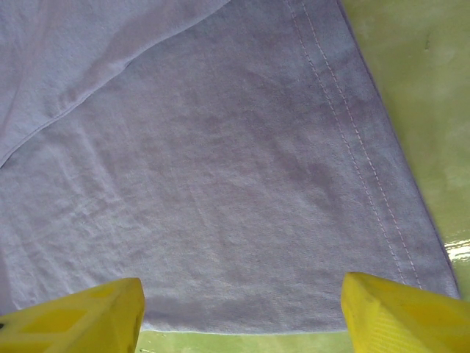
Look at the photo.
### L/R offset to the cloth near (x=232, y=173) from the tips?
5 mm to the left

### From the gripper's perspective, how far above or below its aim is the cloth near (x=232, y=173)?
5 mm up

### how far forward along the tool axis is the cloth near (x=232, y=173) relative to the finger tips
82 mm

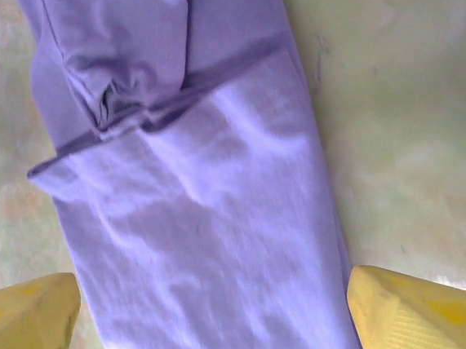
### L/R offset to the cloth near (x=185, y=180) from the tips?
15 mm to the left

### how far forward along the tool axis is the cloth near (x=185, y=180) relative to the finger tips
99 mm

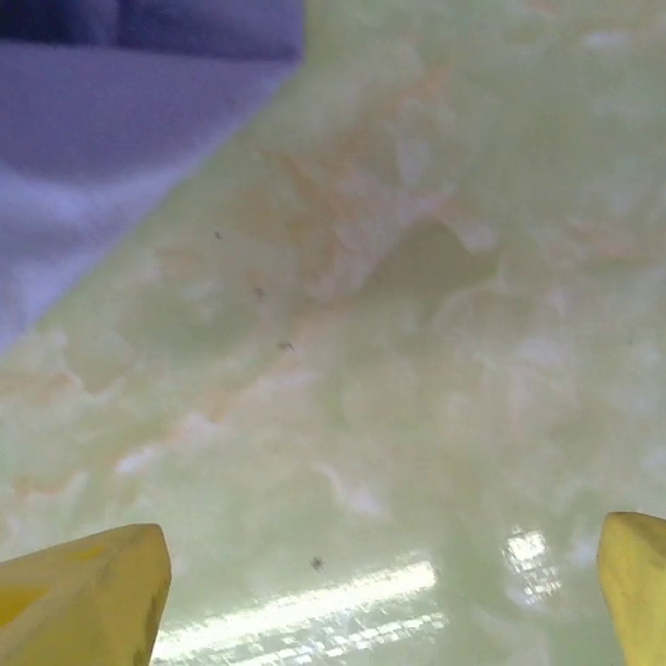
### L/R offset to the lavender cloth near (x=99, y=100) from the tips?
66 mm to the left

### how far forward along the tool axis is the lavender cloth near (x=99, y=100) relative to the finger tips
68 mm

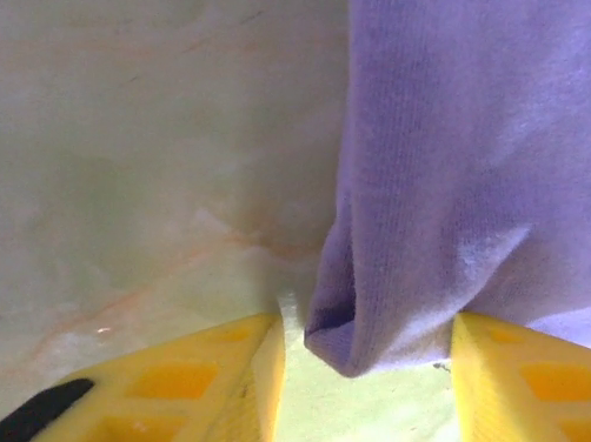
### L/R offset to the lavender cloth near (x=538, y=179) from the tips?
34 mm to the right

### how far forward along the tool axis is the lavender cloth near (x=538, y=179) relative to the finger tips
11 mm

